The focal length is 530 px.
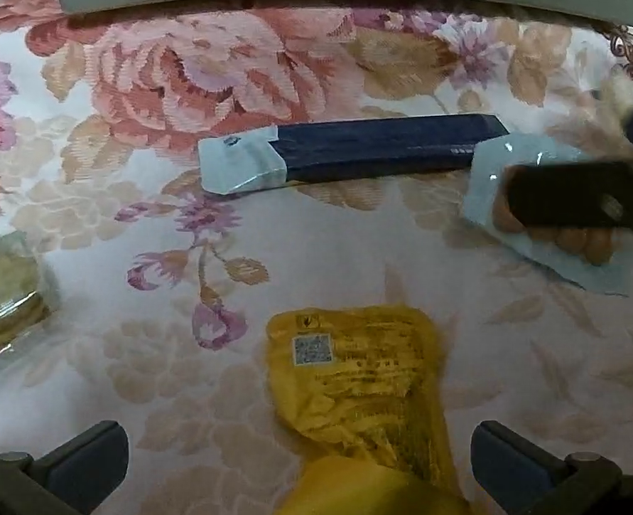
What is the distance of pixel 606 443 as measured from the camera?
158mm

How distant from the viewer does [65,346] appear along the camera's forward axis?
0.578ft

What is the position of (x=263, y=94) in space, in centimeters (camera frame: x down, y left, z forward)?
(-8.7, 2.8, 27.3)

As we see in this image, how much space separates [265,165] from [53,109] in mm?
133

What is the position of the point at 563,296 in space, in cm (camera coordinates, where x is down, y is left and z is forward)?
(1.5, -10.5, 20.9)

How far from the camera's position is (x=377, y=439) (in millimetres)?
147

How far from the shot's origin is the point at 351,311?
189 mm

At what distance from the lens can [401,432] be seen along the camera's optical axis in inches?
5.88

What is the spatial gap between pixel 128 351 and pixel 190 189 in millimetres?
91

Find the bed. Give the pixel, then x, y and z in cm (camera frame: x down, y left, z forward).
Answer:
[542, 363], at (3.9, -8.6, 18.5)

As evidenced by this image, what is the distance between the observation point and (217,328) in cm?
19.2

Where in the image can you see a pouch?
(361, 378)

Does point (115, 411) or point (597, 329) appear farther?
point (597, 329)

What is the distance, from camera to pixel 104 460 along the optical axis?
0.11 metres

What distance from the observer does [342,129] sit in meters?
0.26

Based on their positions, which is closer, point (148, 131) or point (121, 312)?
point (121, 312)

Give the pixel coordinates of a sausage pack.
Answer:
(542, 235)

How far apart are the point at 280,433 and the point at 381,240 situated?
3.78 inches

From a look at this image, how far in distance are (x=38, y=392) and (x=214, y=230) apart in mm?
101

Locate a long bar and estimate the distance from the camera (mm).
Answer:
(350, 154), 247 mm

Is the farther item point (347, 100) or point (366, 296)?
point (347, 100)
